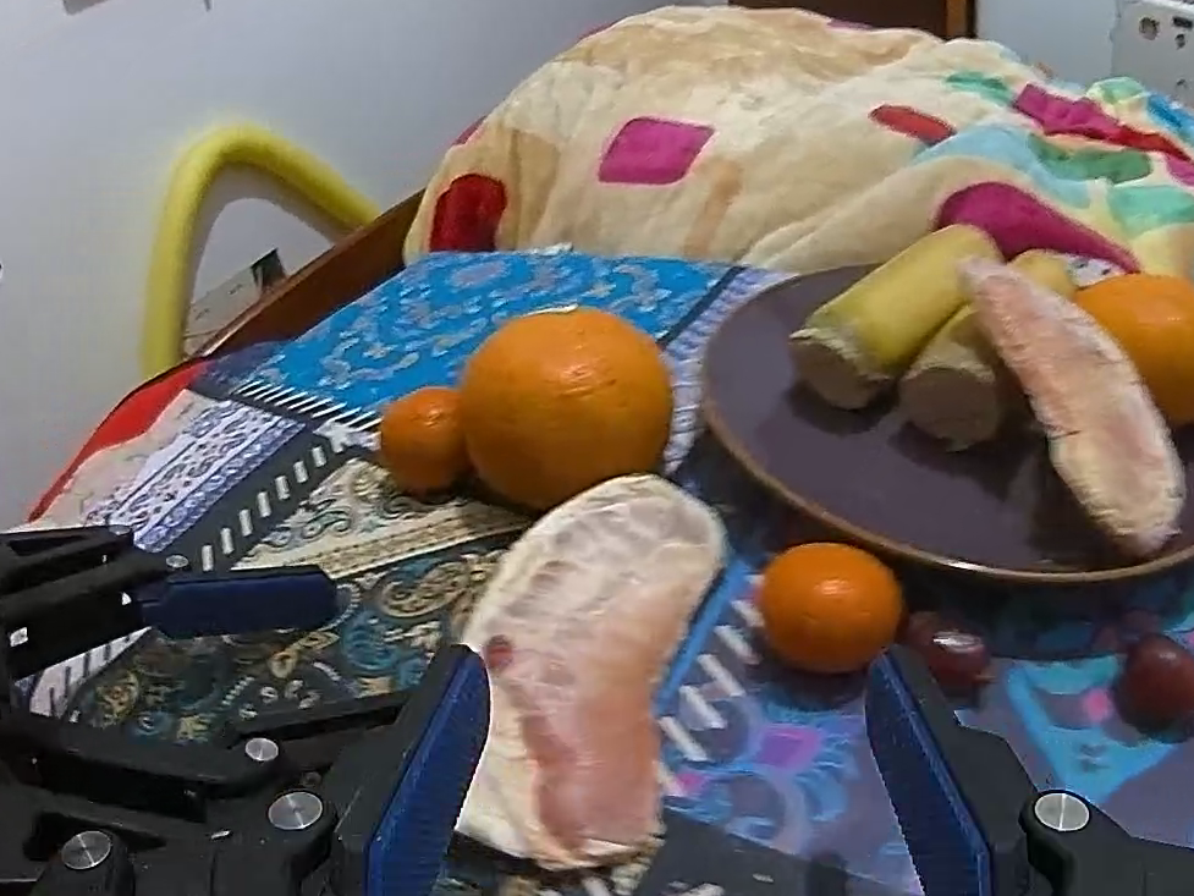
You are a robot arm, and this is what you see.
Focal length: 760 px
Operator: Scanning this image left to right, as in English, would you reach the dark round plate seen at (989, 510) before or after the centre?
Robot: After
Operator: After turning the image a quarter turn clockwise, would the round orange seen at (832, 604) sit below or above the pink peeled pomelo wedge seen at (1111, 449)?
Robot: Above
Operator: Imagine arms parked at each side of the frame. Which arm, left or right, would need to stretch less to reach the pink peeled pomelo wedge?
Robot: Right
Operator: To crop the round orange seen at (832, 604) out of the photo while keeping the pink peeled pomelo wedge, which edge should you trim from: top or bottom?
Robot: Bottom
